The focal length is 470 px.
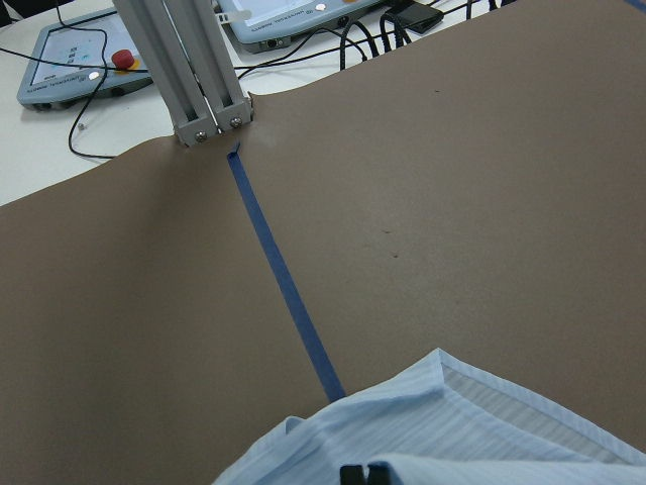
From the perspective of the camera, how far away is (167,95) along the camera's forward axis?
0.367 metres

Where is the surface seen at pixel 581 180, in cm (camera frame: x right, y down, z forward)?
(17.9, -4.2, 32.4)

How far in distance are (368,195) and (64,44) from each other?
659 mm

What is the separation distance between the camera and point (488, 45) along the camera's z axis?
1.419 feet

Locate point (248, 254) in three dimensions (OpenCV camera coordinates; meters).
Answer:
(-0.054, 0.009, 0.333)

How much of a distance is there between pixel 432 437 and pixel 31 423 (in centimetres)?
23.7

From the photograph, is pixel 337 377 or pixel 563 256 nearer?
pixel 337 377

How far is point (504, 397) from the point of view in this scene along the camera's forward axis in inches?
9.55

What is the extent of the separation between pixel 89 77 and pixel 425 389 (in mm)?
647

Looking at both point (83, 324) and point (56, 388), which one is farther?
point (83, 324)

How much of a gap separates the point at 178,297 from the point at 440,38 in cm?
34.2

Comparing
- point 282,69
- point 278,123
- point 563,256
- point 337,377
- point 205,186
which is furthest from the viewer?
point 282,69

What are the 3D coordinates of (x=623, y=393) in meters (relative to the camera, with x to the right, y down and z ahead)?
(0.153, 0.078, 0.239)

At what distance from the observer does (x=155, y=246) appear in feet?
1.154

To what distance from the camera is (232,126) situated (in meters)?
0.408

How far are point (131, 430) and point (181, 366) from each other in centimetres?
4.4

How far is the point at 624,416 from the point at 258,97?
363 mm

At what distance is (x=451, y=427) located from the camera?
23.8cm

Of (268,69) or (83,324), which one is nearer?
(83,324)

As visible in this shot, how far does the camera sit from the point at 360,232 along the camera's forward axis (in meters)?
0.329

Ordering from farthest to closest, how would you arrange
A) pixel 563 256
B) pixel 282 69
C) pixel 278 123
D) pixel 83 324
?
pixel 282 69 → pixel 278 123 → pixel 83 324 → pixel 563 256

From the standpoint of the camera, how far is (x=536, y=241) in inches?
11.85

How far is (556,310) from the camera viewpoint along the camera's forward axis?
10.67 inches
